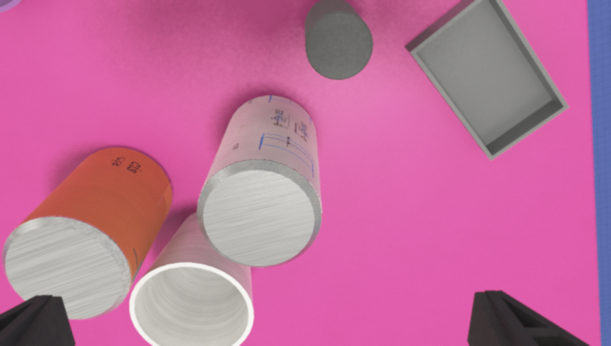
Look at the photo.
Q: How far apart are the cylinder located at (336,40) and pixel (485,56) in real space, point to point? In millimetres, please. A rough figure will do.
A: Roughly 132 mm
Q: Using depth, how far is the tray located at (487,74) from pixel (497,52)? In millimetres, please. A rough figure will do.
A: Roughly 16 mm
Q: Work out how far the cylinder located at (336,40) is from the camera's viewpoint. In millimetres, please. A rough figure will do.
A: Roughly 259 mm
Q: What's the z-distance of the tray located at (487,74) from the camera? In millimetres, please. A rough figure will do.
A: Roughly 339 mm
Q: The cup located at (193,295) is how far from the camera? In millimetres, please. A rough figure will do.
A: Roughly 377 mm
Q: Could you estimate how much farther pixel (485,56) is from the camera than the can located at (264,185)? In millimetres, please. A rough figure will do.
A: Roughly 91 mm
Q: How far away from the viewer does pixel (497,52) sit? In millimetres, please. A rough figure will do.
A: Roughly 333 mm
